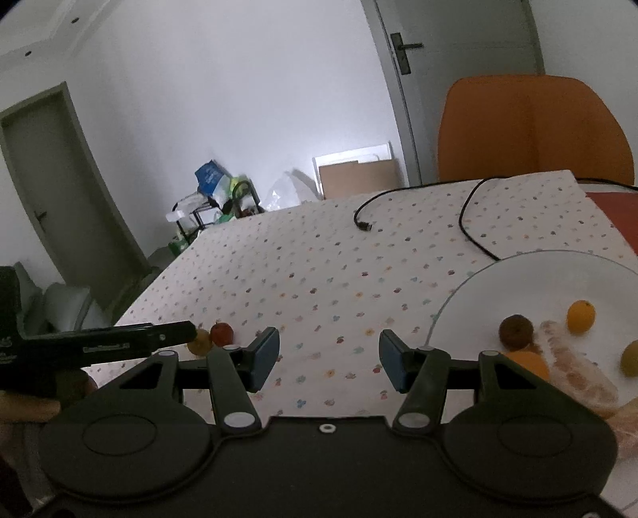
distance from camera to pixel <243, 73> - 1.434 meters
distance from camera to pixel <180, 106> - 1.627 meters
pixel <300, 321> camera range - 0.278 meters
nearer the camera, pixel <564, 239> or pixel <551, 91> - Pixel <564, 239>
pixel <433, 387> depth (from camera) - 0.071 meters
camera range to pixel <97, 263> - 2.007 meters
